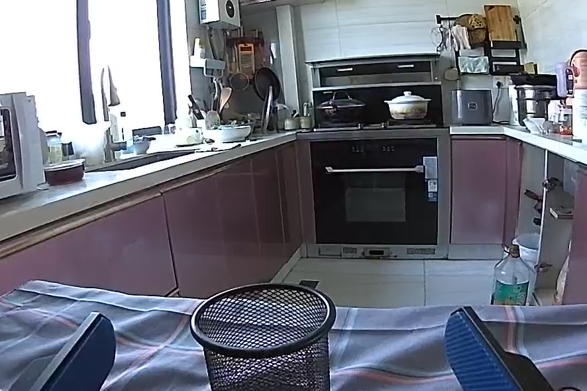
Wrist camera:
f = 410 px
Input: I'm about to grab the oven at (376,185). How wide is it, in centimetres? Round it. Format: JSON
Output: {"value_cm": 85}
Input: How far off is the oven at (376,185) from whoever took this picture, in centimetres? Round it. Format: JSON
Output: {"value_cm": 239}
